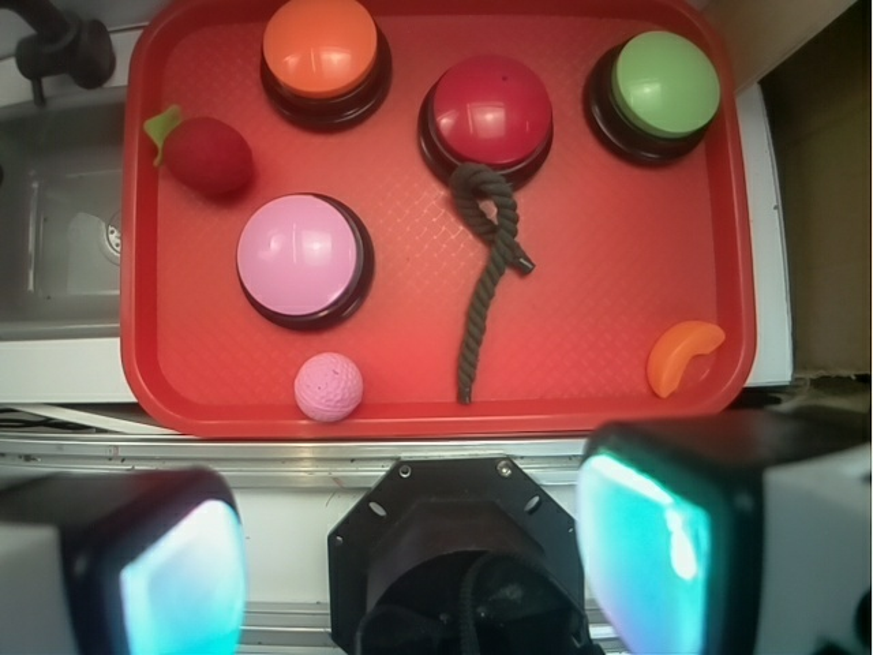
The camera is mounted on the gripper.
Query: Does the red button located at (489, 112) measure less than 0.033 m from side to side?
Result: no
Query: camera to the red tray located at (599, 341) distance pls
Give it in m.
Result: roughly 0.294 m
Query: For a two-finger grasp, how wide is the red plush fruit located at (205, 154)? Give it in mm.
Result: roughly 42 mm
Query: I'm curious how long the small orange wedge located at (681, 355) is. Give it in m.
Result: roughly 0.057 m
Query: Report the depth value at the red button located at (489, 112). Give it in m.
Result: roughly 0.259 m
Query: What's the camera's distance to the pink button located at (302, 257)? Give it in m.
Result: roughly 0.258 m
